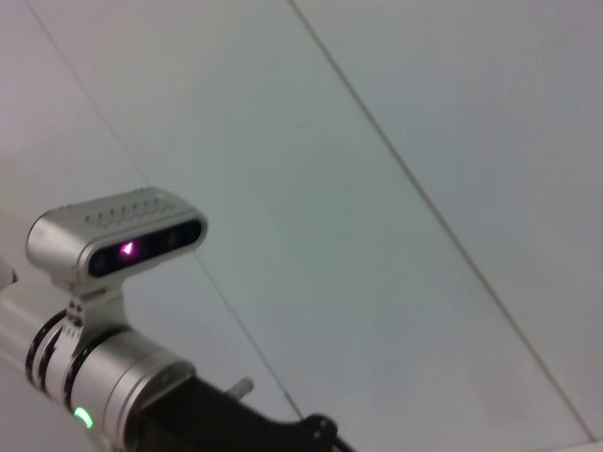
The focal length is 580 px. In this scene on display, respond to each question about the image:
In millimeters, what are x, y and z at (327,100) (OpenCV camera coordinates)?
(25, -121, 558)

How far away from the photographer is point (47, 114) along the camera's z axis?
941 millimetres

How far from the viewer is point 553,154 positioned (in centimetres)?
43.8

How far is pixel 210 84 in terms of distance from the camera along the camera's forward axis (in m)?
0.658

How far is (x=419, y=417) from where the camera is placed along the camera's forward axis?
629 millimetres

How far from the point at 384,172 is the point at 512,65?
151 millimetres

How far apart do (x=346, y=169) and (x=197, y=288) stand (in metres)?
0.357

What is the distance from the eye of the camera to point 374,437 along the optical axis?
692 mm

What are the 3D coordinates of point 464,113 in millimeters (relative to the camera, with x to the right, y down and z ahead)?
(132, -92, 473)

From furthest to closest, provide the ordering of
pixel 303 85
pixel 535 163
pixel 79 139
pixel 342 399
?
pixel 79 139 > pixel 342 399 > pixel 303 85 > pixel 535 163

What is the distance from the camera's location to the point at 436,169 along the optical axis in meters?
0.507

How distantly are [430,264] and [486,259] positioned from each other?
5.7cm

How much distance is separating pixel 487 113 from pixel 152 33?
41.8 cm

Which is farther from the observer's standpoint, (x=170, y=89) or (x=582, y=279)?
(x=170, y=89)

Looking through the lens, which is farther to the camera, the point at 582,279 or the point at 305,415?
the point at 305,415

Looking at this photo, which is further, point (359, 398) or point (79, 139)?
point (79, 139)

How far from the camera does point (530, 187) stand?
0.458m

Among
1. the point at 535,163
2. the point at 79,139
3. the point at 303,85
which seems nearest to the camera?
the point at 535,163

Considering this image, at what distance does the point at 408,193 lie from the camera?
53.5 centimetres

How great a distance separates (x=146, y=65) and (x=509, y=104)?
457 millimetres

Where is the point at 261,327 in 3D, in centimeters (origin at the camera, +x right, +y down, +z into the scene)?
(-5.3, 13.5, 76.8)

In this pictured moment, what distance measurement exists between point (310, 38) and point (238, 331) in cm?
42.7

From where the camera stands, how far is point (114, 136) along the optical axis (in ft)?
2.734
